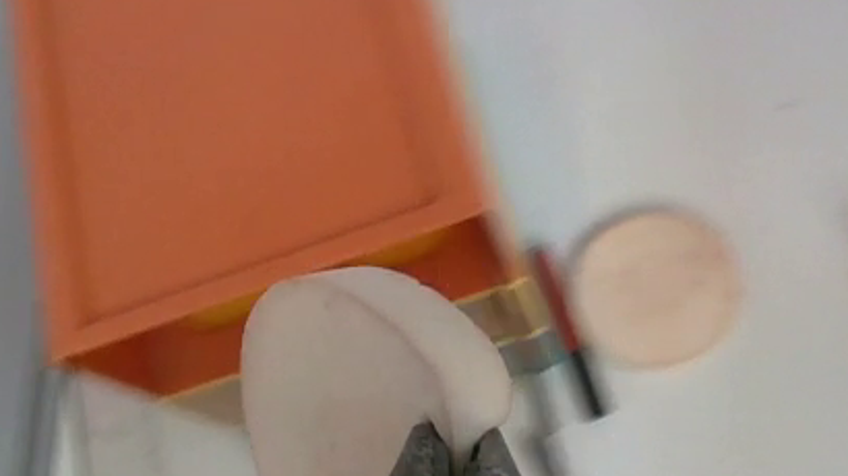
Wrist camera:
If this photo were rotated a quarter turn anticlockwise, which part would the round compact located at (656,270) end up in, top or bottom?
top
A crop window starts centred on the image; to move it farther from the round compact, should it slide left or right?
left
